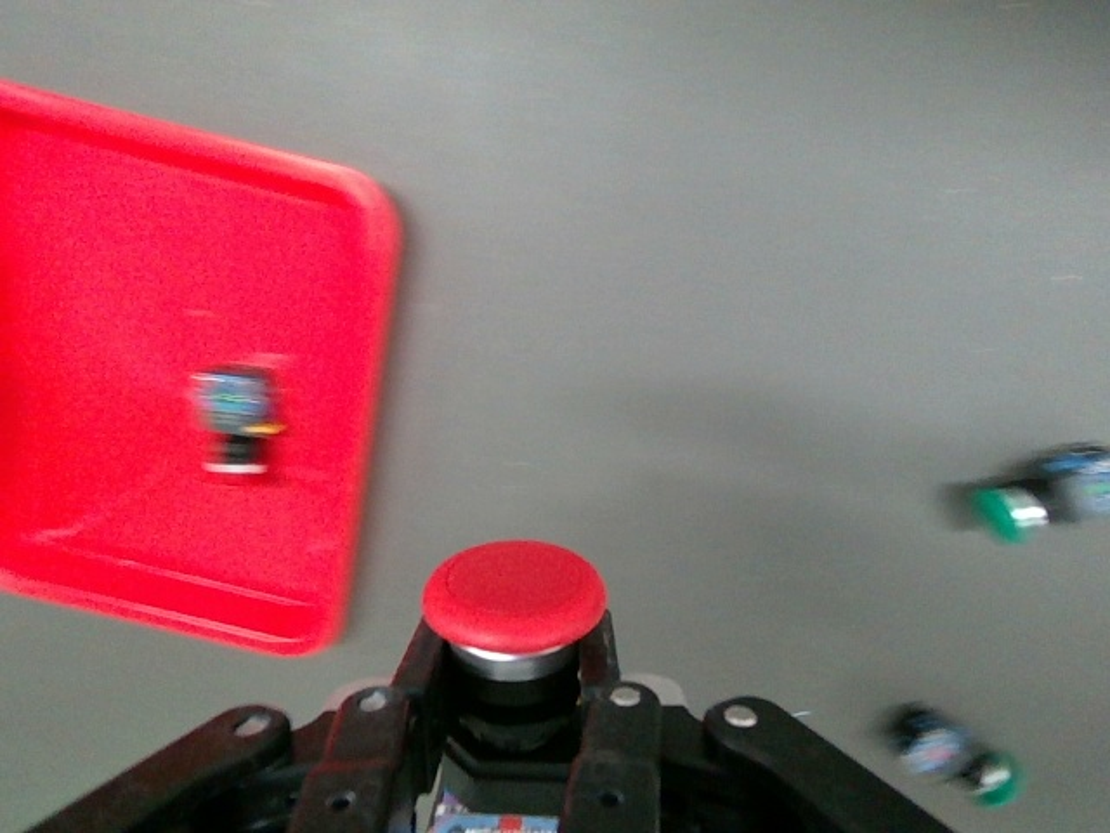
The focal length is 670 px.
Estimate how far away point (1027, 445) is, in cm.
42.2
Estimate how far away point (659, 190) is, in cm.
38.8
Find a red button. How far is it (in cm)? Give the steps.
Location: (507, 597)
Endpoints: (424, 597), (606, 597)
Size in pixels = 606 - 424 = 182 px
True size ≈ 4.0 cm
Distance from the camera = focal length * true size / size in pixels = 670 * 4.0 / 182 = 14.7 cm
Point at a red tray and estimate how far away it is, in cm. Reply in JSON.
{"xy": [167, 250], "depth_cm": 41.4}
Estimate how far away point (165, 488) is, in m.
0.467
